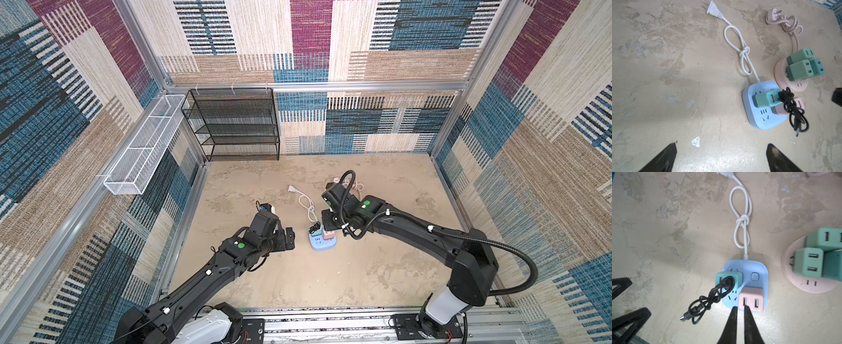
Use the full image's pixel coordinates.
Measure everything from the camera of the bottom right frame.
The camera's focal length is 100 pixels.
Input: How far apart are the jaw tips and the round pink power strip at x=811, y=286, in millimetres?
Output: 154 millimetres
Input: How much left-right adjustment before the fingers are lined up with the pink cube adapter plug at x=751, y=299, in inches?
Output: right: 0.7 inches
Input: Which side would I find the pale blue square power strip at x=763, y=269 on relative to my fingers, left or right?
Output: right
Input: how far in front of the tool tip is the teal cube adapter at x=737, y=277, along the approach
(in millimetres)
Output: 69 millimetres
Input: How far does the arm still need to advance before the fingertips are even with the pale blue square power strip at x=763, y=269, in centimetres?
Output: 10.1 centimetres
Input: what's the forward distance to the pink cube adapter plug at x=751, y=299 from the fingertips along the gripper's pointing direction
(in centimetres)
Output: 4.6 centimetres
